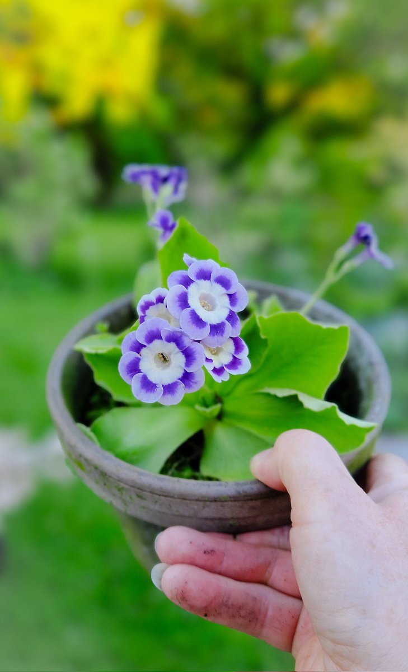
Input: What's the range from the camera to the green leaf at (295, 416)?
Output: 34.2 centimeters
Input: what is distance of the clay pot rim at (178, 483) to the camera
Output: 31.3 centimeters
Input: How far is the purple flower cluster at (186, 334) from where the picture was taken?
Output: 28.3 centimeters
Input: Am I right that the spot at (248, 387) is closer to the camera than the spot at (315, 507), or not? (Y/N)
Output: N
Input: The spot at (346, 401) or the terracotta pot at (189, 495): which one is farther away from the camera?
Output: the spot at (346, 401)
